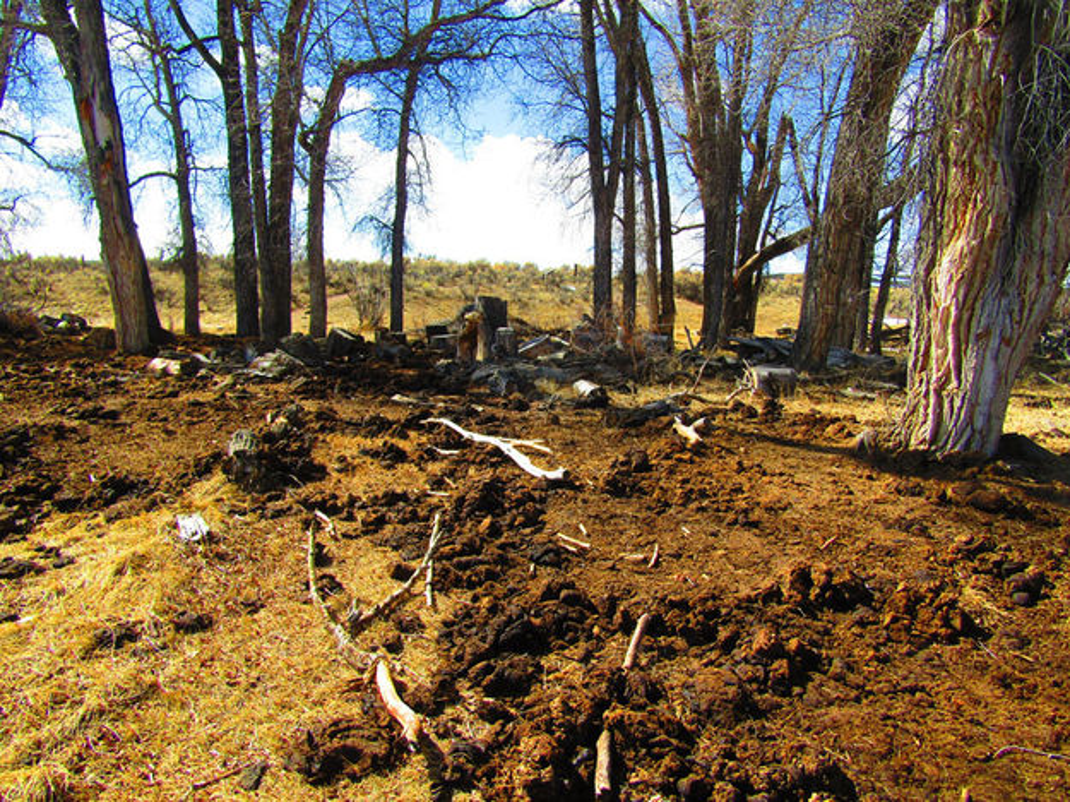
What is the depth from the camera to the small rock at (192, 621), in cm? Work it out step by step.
Edge pixels: (171, 622), (212, 622)
Actual size parallel to the image plane ≈ 20.4 cm
Size in pixels = 212 - 171 = 41 px
Focal length ≈ 620 px
Depth = focal length × actual size / size in pixels = 620 × 20.4 / 41 = 308.5 cm
